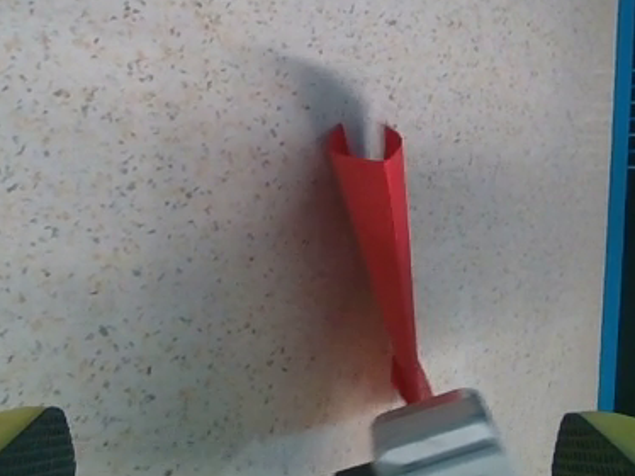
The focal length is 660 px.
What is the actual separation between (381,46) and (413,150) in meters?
0.069

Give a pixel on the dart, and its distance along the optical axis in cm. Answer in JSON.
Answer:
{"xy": [379, 233], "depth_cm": 34.1}

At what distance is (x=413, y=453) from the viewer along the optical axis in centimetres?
21.6

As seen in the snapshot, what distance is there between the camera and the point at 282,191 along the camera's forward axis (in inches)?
13.01

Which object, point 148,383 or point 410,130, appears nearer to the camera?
point 148,383

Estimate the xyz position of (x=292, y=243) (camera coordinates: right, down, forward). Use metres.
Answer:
(-0.013, 0.003, 0.339)

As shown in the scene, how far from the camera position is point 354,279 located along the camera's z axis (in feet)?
1.243

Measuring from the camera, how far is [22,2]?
0.225 meters

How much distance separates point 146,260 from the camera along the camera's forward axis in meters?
0.273

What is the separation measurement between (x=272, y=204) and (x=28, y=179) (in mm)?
123

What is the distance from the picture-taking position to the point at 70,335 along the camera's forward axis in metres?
0.251

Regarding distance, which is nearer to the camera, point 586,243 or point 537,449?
point 537,449

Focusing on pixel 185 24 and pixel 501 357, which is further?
pixel 501 357

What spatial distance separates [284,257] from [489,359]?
24.4cm

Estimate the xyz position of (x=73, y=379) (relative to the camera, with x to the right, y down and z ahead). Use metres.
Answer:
(-0.093, 0.054, 0.254)

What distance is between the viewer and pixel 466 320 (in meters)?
0.480

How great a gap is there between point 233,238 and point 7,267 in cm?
10.5

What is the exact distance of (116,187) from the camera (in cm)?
26.0
